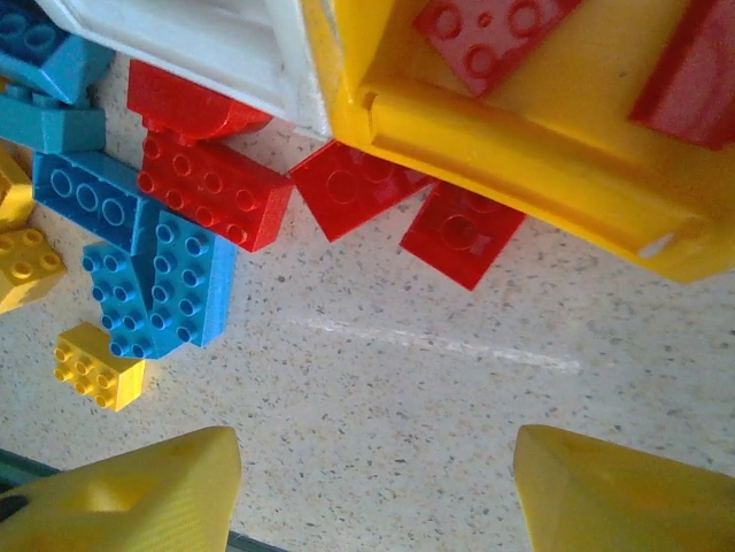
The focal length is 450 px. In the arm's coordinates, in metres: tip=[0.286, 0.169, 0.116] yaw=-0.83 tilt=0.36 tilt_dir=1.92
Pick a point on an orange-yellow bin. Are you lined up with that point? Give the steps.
Orange-yellow bin: at (517, 138)
Going straight down, the gripper lands at: (458, 286)
Gap right in the image: about 0.020 m
Gap up in the image: about 0.059 m
Image right, in the arm's axes = (cos(yaw), sin(yaw)) = (cos(-0.83), sin(-0.83)) = (0.675, -0.738)
Image up, in the arm's axes = (-sin(yaw), cos(yaw)) = (0.738, 0.675)
Move = gap right * image right + gap up * image up = 0.020 * (0.675, -0.738) + 0.059 * (0.738, 0.675) = (0.057, 0.025) m
Target = tip + move = (0.286, 0.169) + (0.057, 0.025) = (0.343, 0.194) m
Distance to move = sqrt(0.057^2 + 0.025^2) = 0.062 m
Lined up (within 0.02 m)? 0.062 >= 0.02, so no
